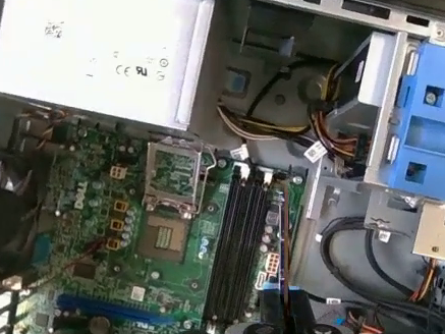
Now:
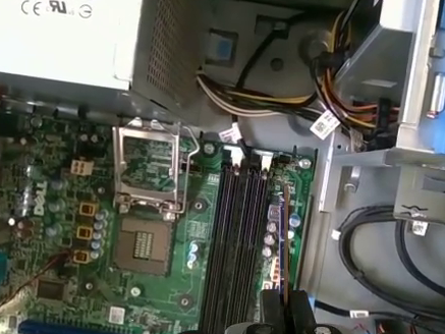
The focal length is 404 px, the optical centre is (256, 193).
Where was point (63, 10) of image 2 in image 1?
[145, 74]
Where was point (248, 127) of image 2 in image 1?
[254, 147]
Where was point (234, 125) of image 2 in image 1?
[243, 146]
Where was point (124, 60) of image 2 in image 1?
[184, 111]
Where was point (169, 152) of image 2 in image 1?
[189, 164]
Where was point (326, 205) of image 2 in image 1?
[312, 214]
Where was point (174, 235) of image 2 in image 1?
[189, 231]
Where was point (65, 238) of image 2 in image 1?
[99, 229]
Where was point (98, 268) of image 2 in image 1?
[125, 254]
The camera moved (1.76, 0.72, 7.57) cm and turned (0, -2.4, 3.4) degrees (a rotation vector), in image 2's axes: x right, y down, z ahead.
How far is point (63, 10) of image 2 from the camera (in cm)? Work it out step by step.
Same point in image 1: (145, 74)
Lens distortion: small
Without the rotation = (145, 74) rotated by (0, 2.4, -3.4) degrees = (156, 82)
Shift in x = 156 − 63 = 93 px
Pixels from centre = 156 − 256 = -100 px
Depth = (focal length × move right − pixels from centre × move ahead) / shift = (404 × 1.76 − (-100) × 7.57) / 93 = (711.04 − (-757)) / 93 = 1468.04 / 93 = 15.8 cm
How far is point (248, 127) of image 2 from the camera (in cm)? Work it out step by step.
Same point in image 1: (254, 147)
Lens distortion: small
Without the rotation = (254, 147) rotated by (0, 2.4, -3.4) degrees = (268, 147)
Shift in x = 268 − 248 = 20 px
Pixels from centre = 268 − 256 = 12 px
Depth = (focal length × move right − pixels from centre × move ahead) / shift = (404 × 1.76 − 12 × 7.57) / 20 = (711.04 − 90.84) / 20 = 620.2 / 20 = 31.0 cm
